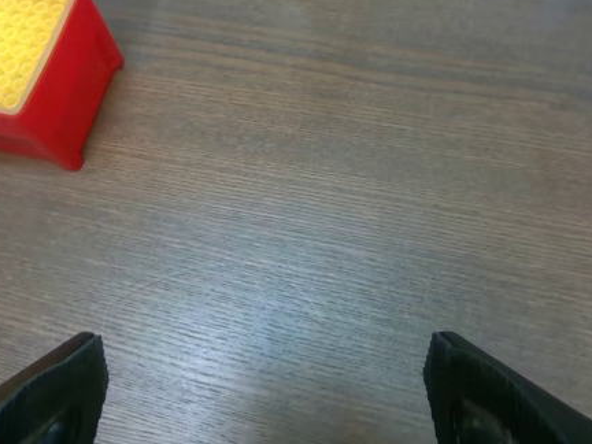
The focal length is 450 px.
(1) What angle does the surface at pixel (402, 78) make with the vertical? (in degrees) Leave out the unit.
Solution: 90
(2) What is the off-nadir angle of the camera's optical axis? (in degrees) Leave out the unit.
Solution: 18
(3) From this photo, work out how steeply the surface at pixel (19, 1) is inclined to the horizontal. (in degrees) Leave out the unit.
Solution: 3
